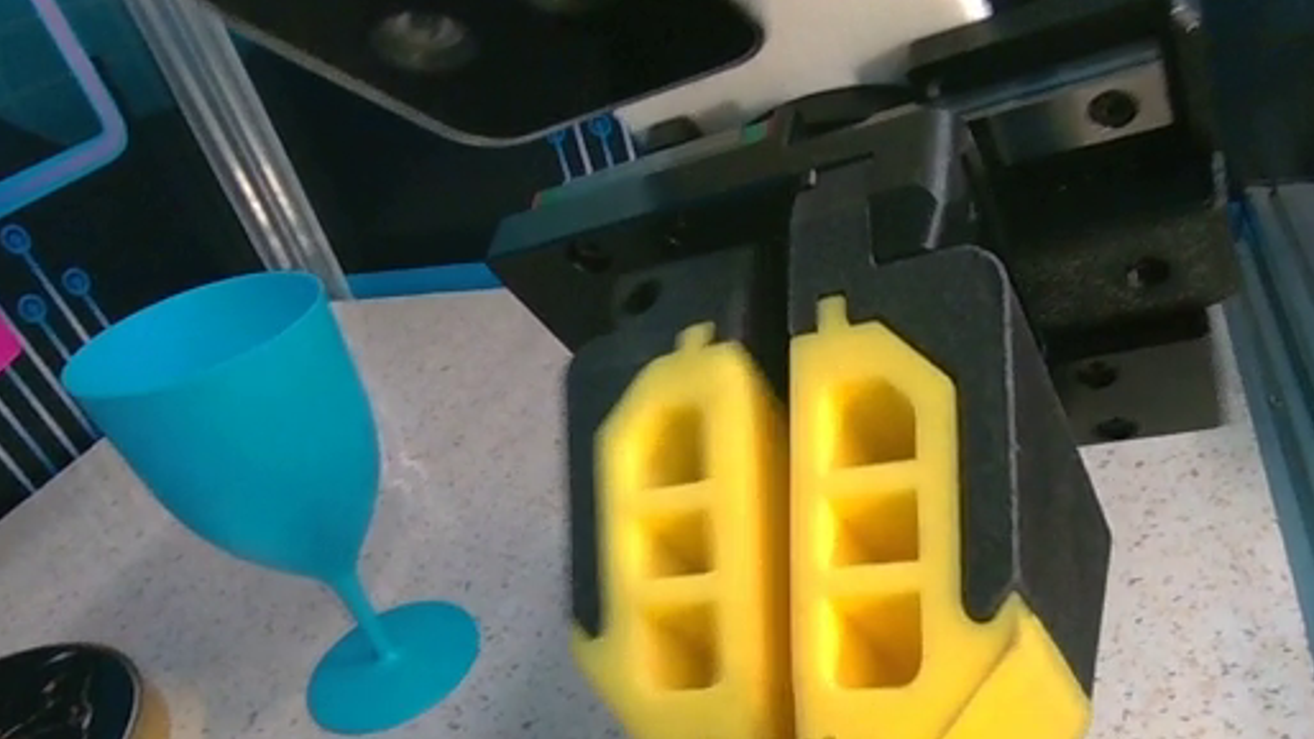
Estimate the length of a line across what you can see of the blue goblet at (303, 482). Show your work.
True span: about 18.2 cm
Endpoints: (166, 300), (454, 684)
Apparent span = sqrt((454 - 166)^2 + (684 - 300)^2) = 480 px
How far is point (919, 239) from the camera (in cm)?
10.9
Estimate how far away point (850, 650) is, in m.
0.11
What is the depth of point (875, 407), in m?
0.11
